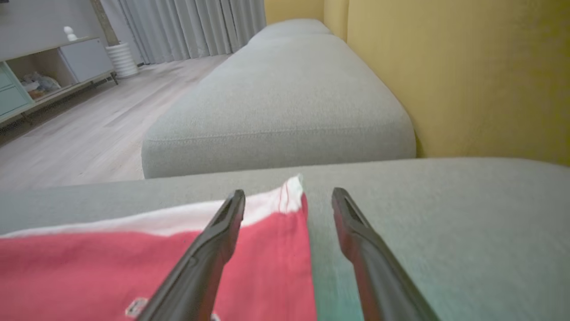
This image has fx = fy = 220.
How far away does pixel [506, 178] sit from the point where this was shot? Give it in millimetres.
201 mm
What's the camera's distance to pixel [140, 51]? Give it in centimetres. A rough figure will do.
313 cm
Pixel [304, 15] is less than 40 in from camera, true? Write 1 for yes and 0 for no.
0
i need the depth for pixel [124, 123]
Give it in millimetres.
1457 mm
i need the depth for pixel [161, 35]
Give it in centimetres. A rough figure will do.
301 cm
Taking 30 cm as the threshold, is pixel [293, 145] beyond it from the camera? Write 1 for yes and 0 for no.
1
